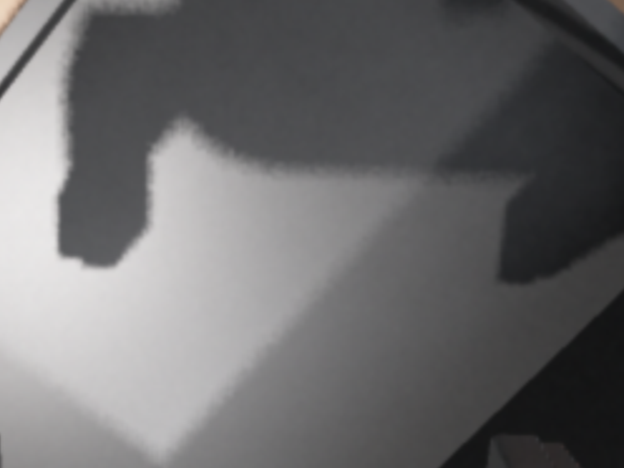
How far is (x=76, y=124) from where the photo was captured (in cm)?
17.1

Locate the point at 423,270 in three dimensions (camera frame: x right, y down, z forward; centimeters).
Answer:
(2.0, 0.6, 18.6)

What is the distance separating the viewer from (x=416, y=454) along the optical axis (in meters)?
0.200

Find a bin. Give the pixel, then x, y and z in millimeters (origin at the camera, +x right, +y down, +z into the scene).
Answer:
[270, 278], at (-8, 8, 184)

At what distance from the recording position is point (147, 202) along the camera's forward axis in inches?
6.99

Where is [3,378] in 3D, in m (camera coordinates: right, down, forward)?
(-0.058, 0.027, 0.187)

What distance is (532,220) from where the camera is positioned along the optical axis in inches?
7.26

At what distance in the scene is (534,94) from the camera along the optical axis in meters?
0.176

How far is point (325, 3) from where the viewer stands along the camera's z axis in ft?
0.551

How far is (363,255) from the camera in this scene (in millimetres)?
184

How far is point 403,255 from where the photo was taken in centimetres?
18.5
